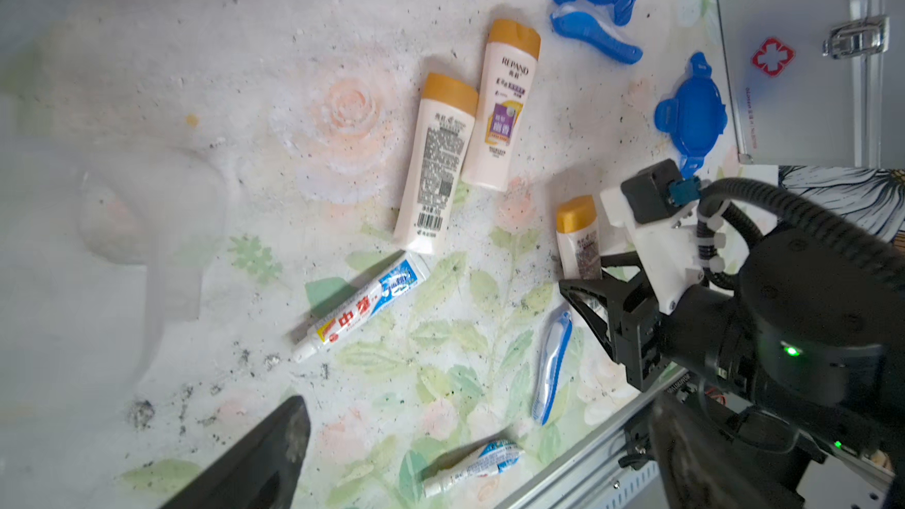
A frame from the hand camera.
how far forward must the claw go to be level with the bottle at x=513, y=42
Answer in inches.

~8.9 inches.

Please report the distance between the fingertips and the small white toothpaste tube at x=496, y=457. Answer in inches.

~11.0 inches.

How far do I shift left or right to line up with the bottle at x=513, y=42 (inches)?

Right: 0.9 inches.

My camera shows the bottle at x=513, y=42; should I move up or down in this frame to point straight at it?

Up.

